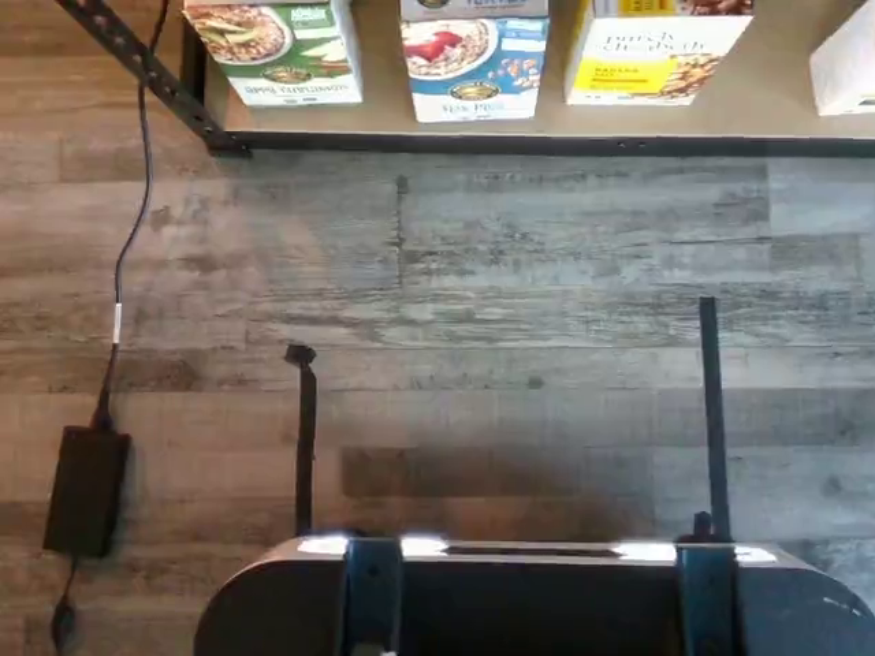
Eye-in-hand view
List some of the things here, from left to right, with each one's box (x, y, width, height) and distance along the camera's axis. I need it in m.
- black power adapter: [44, 426, 87, 133], 0.932 m
- green oatmeal box: [183, 0, 179, 107], 0.759 m
- blue oatmeal box: [401, 0, 149, 123], 0.742 m
- white box: [565, 0, 188, 105], 0.740 m
- white box: [811, 0, 64, 116], 0.816 m

